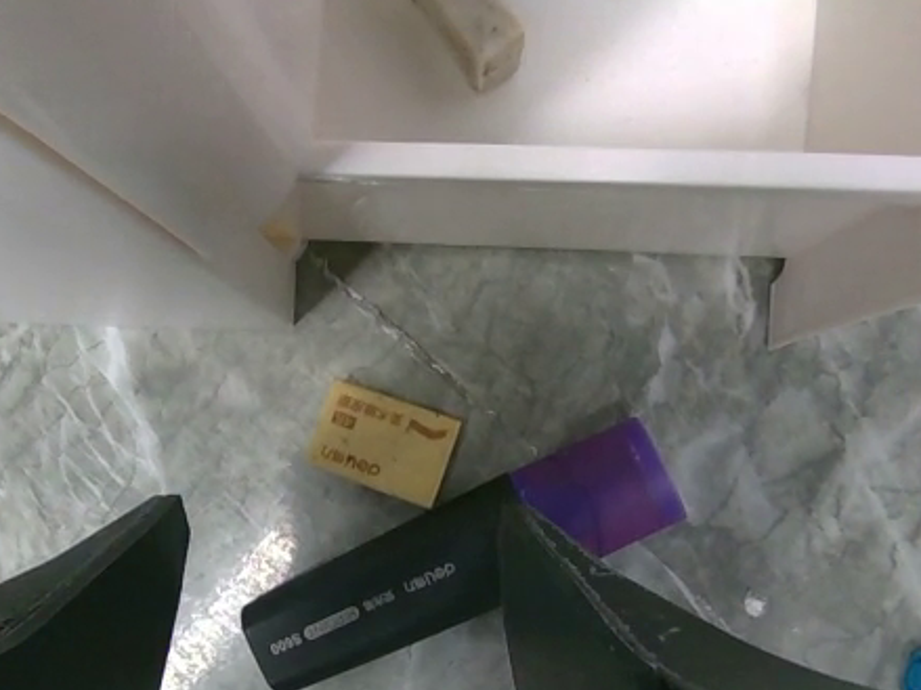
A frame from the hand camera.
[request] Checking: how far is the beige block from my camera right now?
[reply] 181 mm
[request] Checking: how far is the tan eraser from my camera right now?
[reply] 193 mm
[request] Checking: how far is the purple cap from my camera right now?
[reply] 183 mm
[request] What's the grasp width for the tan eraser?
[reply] 22 mm
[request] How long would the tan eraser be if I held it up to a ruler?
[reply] 32 mm
